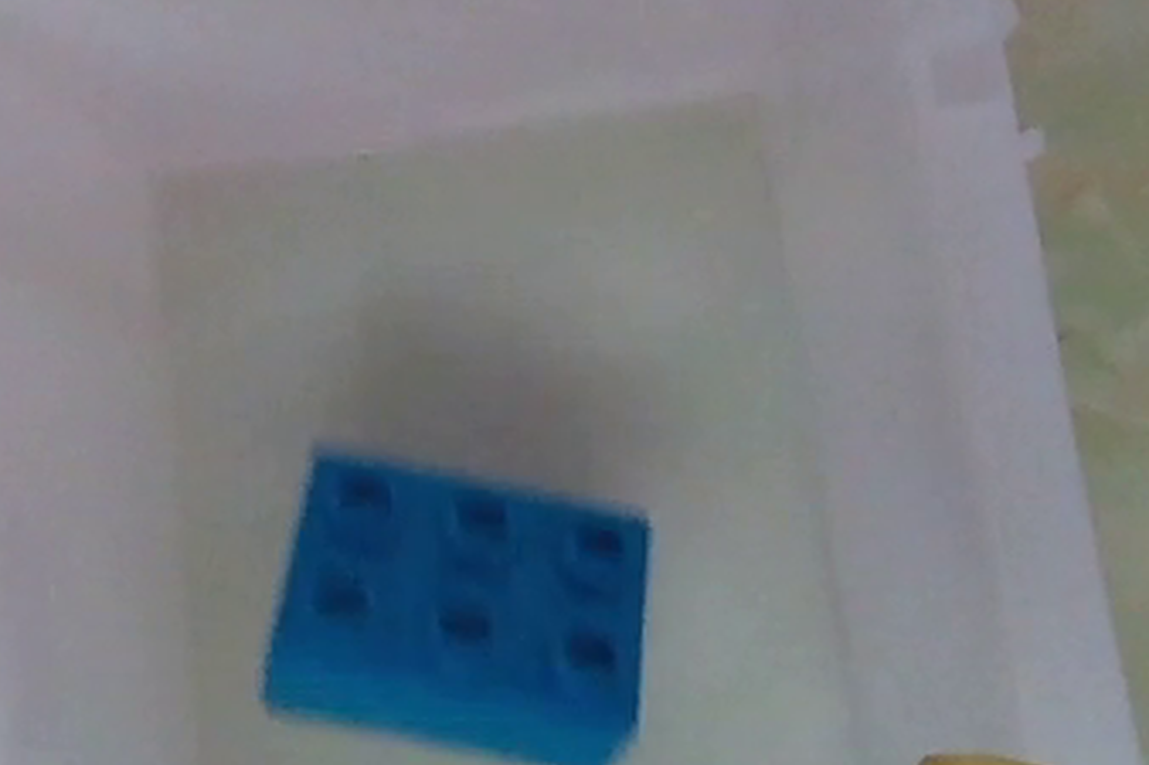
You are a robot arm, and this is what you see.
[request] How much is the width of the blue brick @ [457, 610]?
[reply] About 0.046 meters.
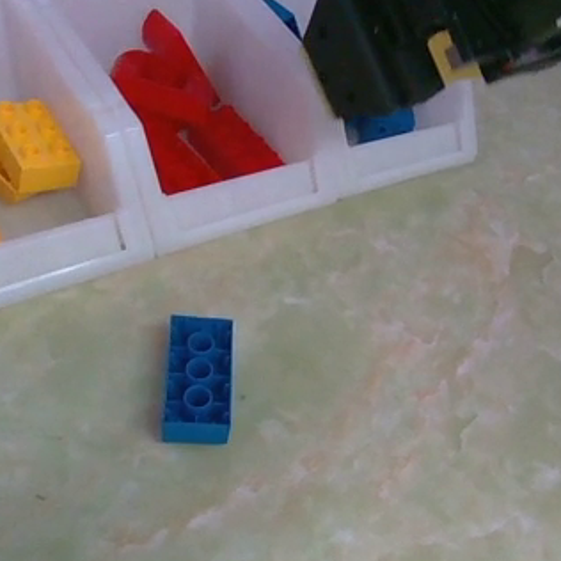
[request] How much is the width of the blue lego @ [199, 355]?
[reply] About 0.031 meters.
